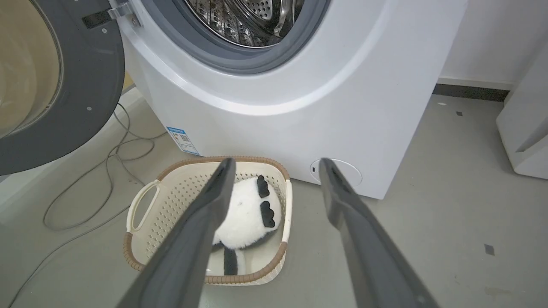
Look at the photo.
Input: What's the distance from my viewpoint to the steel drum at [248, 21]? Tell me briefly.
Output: The camera is separated from the steel drum at [248, 21] by 26.0 inches.
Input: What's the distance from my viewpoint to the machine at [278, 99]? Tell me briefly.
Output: The camera is separated from the machine at [278, 99] by 15.7 inches.
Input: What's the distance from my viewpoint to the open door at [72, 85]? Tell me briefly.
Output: The camera is separated from the open door at [72, 85] by 14.6 inches.
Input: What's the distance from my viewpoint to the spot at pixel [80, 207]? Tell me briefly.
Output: The camera is separated from the spot at pixel [80, 207] by 25.3 inches.
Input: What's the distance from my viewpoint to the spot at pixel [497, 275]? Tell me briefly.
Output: The camera is separated from the spot at pixel [497, 275] by 14.6 inches.
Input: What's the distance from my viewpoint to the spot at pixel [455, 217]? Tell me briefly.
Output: The camera is separated from the spot at pixel [455, 217] by 18.1 inches.
